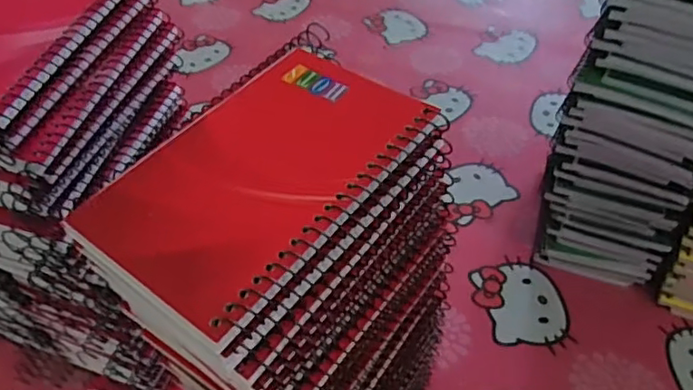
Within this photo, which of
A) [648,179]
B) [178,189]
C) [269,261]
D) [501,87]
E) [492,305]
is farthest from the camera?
[501,87]

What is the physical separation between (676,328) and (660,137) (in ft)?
0.601

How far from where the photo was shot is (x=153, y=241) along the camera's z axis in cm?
21.4

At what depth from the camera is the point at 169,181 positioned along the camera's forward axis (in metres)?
0.230

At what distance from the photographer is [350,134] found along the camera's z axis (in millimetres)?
244

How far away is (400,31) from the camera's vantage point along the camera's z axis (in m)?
0.795

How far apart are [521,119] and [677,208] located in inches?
9.38

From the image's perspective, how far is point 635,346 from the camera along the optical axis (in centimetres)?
48.0

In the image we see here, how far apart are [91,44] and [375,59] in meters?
0.468

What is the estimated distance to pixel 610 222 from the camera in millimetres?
480

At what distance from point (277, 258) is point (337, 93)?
0.088 metres

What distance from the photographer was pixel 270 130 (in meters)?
0.246

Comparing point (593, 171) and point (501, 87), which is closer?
point (593, 171)

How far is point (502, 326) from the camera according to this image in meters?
0.497

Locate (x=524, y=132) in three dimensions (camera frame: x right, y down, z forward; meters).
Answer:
(0.190, -0.066, 0.645)

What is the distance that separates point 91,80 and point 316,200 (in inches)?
6.48

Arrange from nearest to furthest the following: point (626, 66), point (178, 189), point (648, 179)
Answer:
point (178, 189)
point (626, 66)
point (648, 179)

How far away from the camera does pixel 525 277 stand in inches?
20.83

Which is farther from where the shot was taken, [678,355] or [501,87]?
[501,87]

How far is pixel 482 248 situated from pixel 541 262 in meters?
0.053

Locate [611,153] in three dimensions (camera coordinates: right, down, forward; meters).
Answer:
(0.190, -0.030, 0.432)

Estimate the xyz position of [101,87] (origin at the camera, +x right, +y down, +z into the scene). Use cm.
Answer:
(-12.8, -5.6, 31.6)
